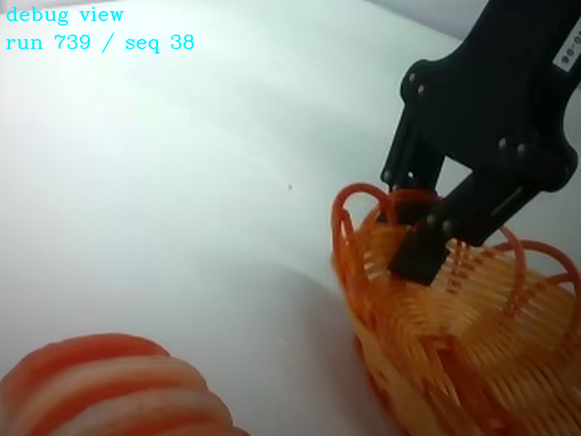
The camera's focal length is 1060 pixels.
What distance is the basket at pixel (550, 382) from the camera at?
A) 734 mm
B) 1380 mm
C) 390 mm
C)
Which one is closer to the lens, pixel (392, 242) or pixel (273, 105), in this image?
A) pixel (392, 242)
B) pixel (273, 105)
A)
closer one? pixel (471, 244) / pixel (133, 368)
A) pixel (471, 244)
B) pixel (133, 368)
B)
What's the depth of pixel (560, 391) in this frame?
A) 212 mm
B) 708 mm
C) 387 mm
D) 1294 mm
C)
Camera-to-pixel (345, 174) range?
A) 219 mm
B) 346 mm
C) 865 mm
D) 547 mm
D)
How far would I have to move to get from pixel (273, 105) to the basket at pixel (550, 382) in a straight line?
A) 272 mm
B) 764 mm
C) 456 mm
A)
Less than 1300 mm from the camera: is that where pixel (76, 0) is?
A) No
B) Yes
B)
